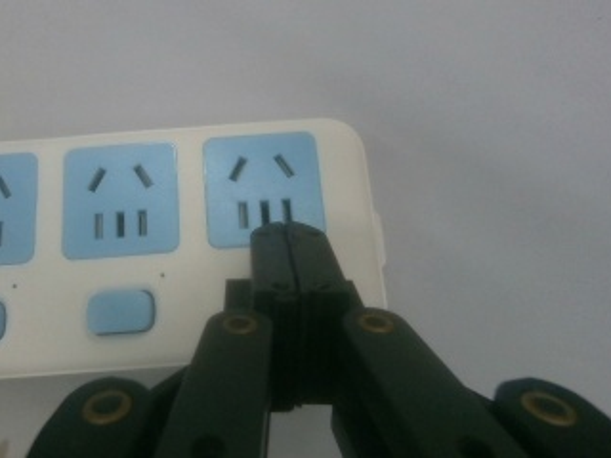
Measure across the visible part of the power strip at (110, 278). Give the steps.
Physical size ≈ 6.7 cm
Opposite edges: (100, 136), (117, 369)
Size in the image = sqrt((117 - 100)^2 + (369 - 136)^2) = 234 px
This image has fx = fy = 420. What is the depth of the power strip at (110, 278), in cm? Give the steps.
Distance from the camera = focal length * physical size / size in the image = 420 * 6.7 / 234 = 12.0 cm
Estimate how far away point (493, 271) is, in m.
0.146
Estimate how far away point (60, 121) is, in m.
0.158
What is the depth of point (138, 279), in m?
0.115
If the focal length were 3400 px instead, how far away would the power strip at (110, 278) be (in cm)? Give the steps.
Distance from the camera = focal length * physical size / size in the image = 3400 * 6.7 / 234 = 97.4 cm
